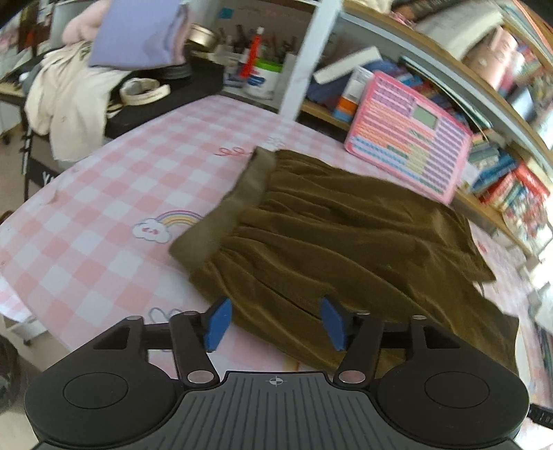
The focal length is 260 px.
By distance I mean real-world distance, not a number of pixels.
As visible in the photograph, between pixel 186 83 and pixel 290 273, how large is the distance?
46.1 centimetres

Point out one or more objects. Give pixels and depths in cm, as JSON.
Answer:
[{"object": "pen cup", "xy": [262, 76], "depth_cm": 56.2}, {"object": "pink checked table mat", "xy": [103, 208], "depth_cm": 23.7}]

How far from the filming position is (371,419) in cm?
4.3

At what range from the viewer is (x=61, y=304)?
15.6 cm

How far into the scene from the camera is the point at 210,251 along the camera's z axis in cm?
22.2

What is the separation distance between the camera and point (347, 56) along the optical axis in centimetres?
44.0

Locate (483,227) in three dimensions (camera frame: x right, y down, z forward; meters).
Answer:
(0.640, -0.035, 0.615)

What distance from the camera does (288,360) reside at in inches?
7.78

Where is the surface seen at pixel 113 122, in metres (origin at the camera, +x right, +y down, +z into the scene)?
(-0.282, -0.200, 0.345)

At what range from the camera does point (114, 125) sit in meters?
0.346

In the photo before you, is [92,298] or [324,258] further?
[324,258]

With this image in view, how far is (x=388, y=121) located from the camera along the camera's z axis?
0.500 metres

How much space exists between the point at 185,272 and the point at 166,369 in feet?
0.297

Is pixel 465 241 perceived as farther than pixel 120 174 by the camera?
Yes

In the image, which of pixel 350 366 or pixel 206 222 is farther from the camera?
pixel 206 222

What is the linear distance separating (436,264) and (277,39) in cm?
74.4

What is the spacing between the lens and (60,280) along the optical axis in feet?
0.552

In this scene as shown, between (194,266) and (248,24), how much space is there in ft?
2.771
